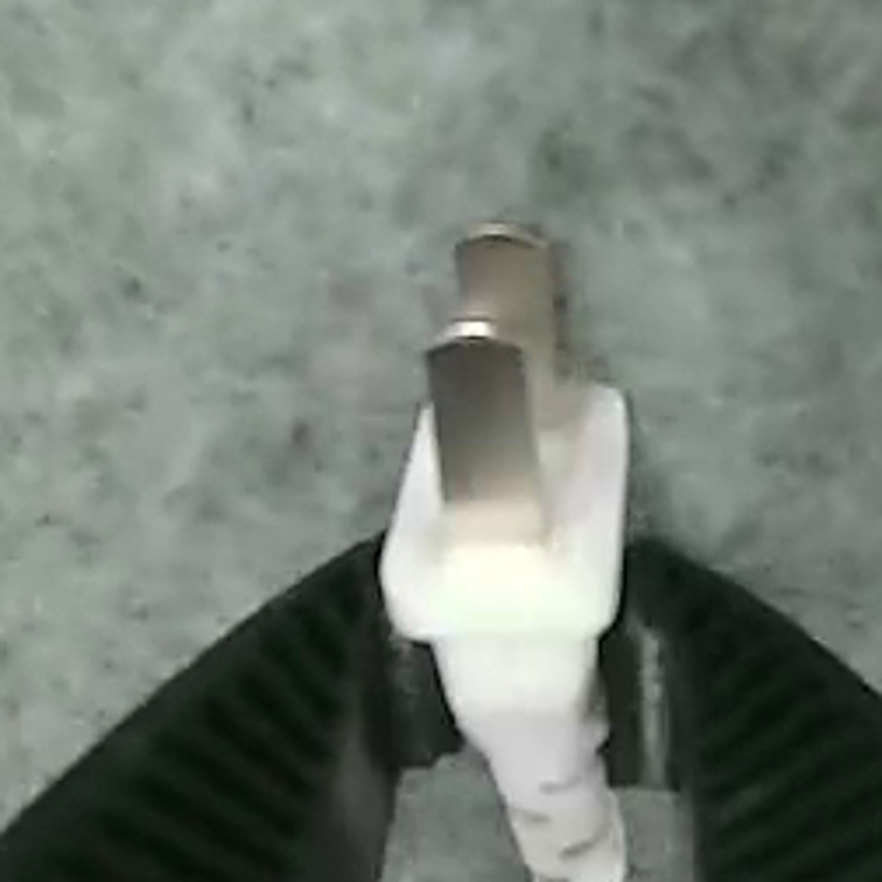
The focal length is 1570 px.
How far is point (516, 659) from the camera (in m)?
0.11
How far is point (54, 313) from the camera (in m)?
0.12
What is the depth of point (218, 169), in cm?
10.9
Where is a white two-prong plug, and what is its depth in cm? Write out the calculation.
Position in the image: (498, 565)
Edge pixels: (383, 567), (617, 567)
Size in pixels = 617 − 383 = 234 px
Real size ≈ 1.6 cm
Depth = focal length × real size ÷ size in pixels = 1570 × 1.6 ÷ 234 = 10.7 cm
